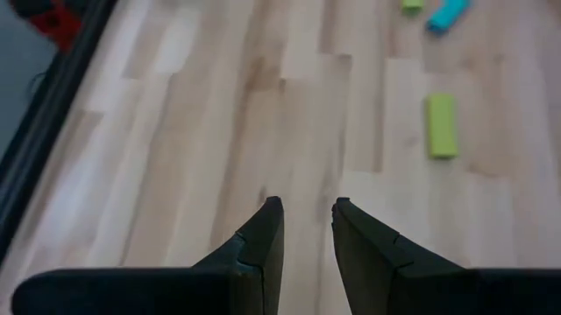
the yellow-green block at pixel 441,101 z distance from camera = 13in.
estimated width of the yellow-green block at pixel 441,101 = 1in.
